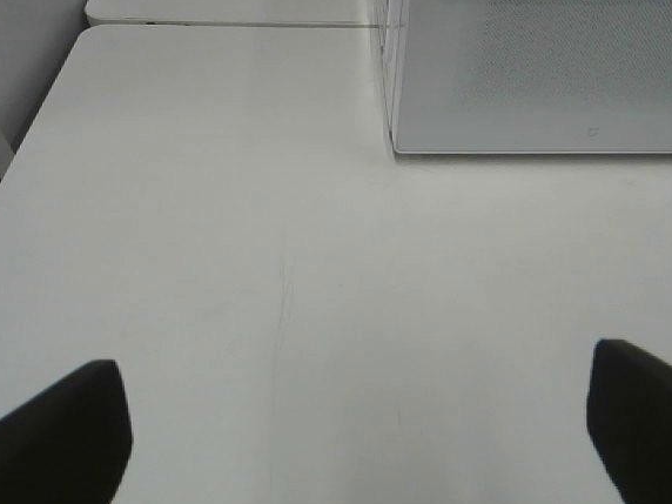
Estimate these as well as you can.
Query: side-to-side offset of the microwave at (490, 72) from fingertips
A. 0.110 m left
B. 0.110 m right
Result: B
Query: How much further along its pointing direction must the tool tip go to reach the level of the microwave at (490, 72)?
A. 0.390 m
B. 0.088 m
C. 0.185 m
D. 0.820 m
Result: A
